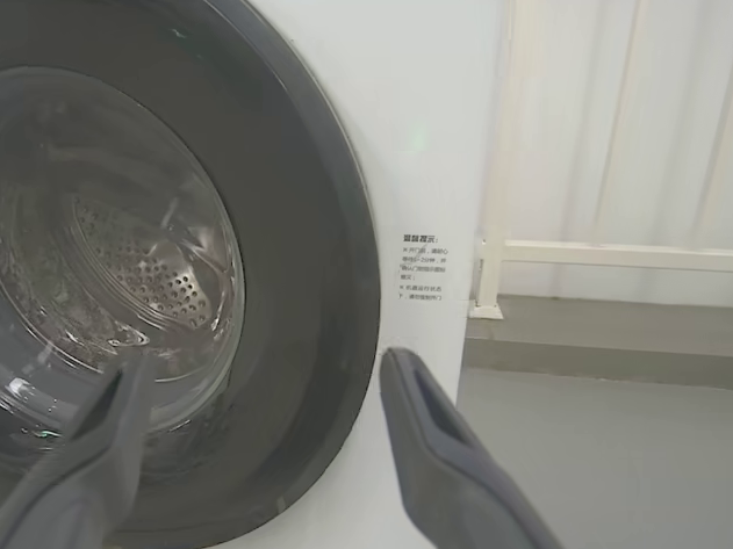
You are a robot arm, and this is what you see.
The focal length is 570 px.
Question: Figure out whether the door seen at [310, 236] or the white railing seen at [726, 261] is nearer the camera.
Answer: The door.

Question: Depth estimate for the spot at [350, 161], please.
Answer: 32.8 cm.

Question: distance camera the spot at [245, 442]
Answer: 40.6 cm.

